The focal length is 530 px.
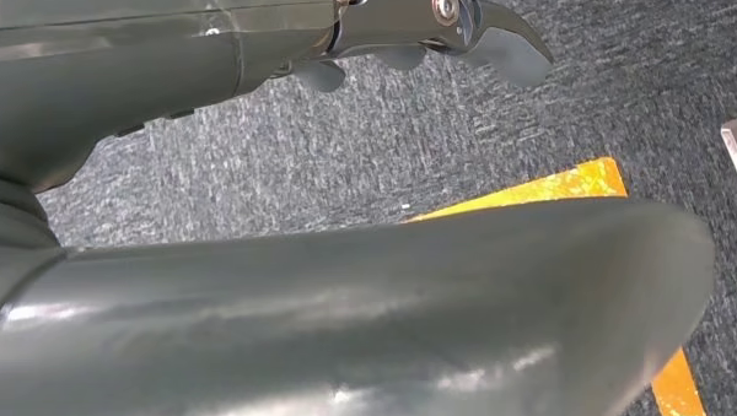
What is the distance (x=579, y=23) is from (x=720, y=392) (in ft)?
1.47

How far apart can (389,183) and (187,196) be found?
0.30 metres

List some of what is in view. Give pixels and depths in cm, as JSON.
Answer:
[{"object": "orange floor strip", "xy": [682, 401], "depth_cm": 53.7}]

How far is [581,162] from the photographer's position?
60.9cm

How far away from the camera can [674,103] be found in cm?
58.5

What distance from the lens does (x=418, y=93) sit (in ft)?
2.26

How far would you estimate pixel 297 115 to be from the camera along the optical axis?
2.425 ft

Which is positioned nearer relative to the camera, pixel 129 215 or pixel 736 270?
pixel 736 270

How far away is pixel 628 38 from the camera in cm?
61.4

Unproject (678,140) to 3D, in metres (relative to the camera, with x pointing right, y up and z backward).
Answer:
(0.352, 0.077, -0.578)

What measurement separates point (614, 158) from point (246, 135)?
1.600 ft

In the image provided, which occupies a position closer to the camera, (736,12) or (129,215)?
(736,12)

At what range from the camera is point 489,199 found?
2.089 ft

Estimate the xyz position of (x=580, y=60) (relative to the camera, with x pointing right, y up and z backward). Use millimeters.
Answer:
(258, 179, -628)

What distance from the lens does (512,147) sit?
0.64 meters

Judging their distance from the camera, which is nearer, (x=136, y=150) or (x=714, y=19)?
(x=714, y=19)

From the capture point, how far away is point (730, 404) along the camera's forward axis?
1.718 feet

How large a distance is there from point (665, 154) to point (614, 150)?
2.13 inches
